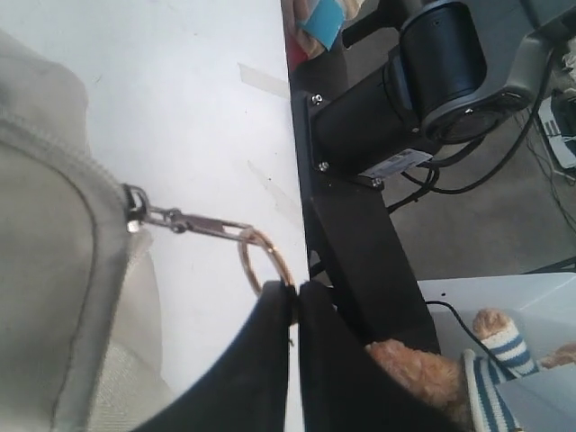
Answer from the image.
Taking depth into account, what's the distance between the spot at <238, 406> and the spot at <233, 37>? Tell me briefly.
Around 16.0 inches, point to point.
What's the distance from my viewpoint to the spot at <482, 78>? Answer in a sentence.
The spot at <482, 78> sits about 12.5 inches away.
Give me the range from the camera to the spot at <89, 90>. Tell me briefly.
Roughly 12.2 inches.
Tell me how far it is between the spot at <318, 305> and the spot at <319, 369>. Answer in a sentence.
It's about 1.0 inches.
